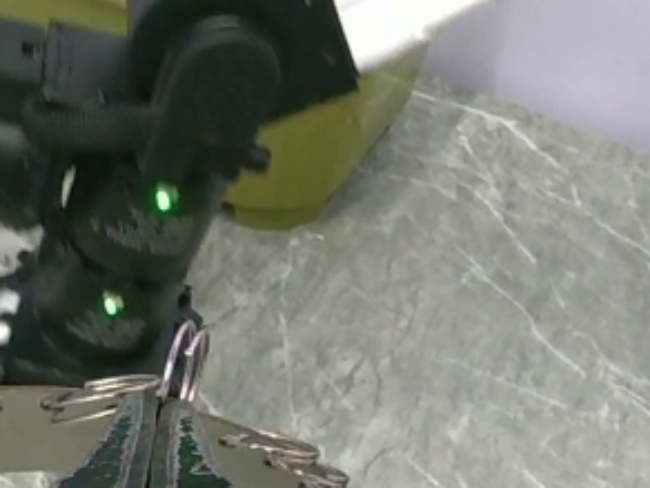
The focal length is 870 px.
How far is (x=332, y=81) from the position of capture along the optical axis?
0.279 m

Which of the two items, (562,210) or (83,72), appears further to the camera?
(562,210)

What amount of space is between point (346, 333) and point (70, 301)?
273mm

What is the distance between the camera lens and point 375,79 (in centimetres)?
59.5

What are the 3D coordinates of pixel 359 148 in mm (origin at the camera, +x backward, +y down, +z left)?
(-644, -68, -23)

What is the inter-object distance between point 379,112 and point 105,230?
0.377m

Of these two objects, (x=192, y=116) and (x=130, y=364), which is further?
(x=130, y=364)

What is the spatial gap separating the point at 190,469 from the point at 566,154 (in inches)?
27.67

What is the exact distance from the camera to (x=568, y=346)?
0.601 metres

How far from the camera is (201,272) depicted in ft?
1.966

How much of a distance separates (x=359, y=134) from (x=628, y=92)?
311 mm

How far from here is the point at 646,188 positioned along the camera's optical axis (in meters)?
0.746

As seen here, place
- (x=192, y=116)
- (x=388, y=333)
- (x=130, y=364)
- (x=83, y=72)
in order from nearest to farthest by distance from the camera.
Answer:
(x=192, y=116)
(x=83, y=72)
(x=130, y=364)
(x=388, y=333)

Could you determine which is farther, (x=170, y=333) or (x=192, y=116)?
(x=170, y=333)

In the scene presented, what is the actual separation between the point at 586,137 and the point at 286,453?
0.676m

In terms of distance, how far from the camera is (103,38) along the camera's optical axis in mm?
306

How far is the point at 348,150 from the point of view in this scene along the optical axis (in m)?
0.625

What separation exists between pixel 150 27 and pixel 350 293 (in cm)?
36.7

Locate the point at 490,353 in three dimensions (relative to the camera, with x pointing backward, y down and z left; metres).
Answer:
(-0.585, 0.072, -0.106)

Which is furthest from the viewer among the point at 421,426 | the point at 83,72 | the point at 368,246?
the point at 368,246

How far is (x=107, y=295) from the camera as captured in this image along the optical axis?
1.081 feet

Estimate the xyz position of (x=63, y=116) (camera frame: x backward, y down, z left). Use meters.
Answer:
(-0.278, -0.041, 0.085)

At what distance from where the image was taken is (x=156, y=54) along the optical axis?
0.265 meters
